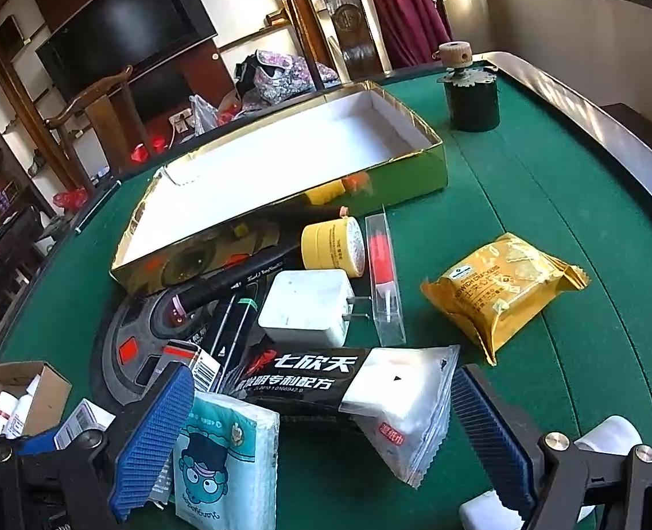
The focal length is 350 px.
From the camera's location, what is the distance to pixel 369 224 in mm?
236

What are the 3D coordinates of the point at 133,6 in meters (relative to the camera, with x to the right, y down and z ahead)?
(-1.142, -1.551, 1.450)

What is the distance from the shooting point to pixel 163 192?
17.26 inches

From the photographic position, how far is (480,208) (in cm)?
25.2

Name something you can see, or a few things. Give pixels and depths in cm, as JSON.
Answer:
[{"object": "yellow jar", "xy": [332, 244], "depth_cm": 22.2}, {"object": "white charger", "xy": [303, 308], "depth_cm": 20.9}, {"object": "yellow cracker packet", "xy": [499, 291], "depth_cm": 16.3}, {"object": "teal tissue pack", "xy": [225, 470], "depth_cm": 13.5}]

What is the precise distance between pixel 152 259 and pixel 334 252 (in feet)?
0.551

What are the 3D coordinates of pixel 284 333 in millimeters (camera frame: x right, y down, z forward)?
(-25, 41, 205)

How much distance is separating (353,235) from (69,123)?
294.8 centimetres

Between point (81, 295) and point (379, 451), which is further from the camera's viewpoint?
point (81, 295)

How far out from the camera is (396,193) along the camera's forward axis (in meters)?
0.275

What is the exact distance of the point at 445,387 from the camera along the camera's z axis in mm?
145

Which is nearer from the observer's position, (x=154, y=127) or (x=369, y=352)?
(x=369, y=352)

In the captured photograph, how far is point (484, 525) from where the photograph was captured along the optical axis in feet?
0.296

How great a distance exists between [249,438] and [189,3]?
221.9 cm

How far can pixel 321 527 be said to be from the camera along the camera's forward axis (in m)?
0.136

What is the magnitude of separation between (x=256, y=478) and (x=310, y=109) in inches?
16.78

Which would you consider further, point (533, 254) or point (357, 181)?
point (357, 181)

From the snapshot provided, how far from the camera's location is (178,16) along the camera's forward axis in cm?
155.7
